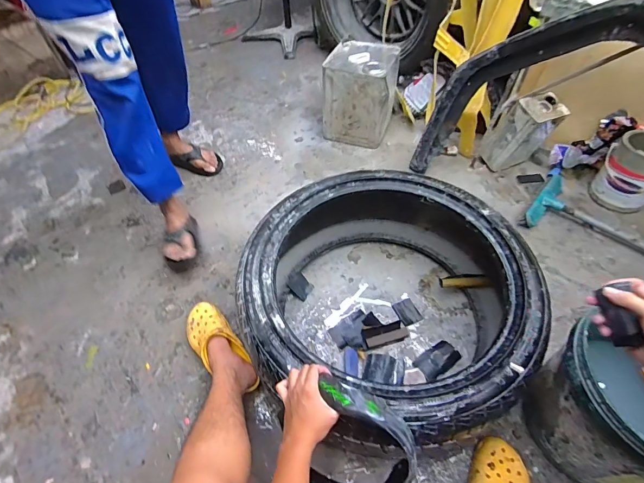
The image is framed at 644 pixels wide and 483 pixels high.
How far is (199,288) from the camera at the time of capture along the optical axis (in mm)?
1081

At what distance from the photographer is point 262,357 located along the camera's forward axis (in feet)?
2.273

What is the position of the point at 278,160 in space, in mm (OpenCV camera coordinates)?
(-173, -315, 1438)

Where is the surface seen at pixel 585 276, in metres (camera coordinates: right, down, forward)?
(0.755, 0.101, 1.060)

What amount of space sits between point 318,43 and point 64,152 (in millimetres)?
1402

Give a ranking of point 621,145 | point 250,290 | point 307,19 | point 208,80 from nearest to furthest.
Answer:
point 250,290 < point 621,145 < point 208,80 < point 307,19

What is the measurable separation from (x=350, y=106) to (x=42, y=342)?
48.73 inches

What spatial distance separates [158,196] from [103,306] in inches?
13.98

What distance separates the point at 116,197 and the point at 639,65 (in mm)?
1788

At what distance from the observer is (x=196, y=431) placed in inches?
24.67

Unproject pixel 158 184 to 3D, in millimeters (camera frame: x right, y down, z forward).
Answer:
(-464, -162, 1037)

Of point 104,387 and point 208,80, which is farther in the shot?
point 208,80

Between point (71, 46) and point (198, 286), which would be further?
point (198, 286)

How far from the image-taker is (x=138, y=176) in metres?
1.006

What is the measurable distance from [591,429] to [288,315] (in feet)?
2.233

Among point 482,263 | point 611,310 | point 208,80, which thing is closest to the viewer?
point 611,310

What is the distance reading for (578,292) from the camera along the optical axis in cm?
101.7

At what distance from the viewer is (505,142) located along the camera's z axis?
128.3 centimetres

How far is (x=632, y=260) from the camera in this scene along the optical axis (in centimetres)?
108.7

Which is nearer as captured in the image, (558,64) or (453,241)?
(453,241)

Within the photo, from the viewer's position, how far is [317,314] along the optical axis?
1020 millimetres

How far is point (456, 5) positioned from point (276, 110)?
82.7 centimetres

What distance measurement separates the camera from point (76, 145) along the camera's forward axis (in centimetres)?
155.1
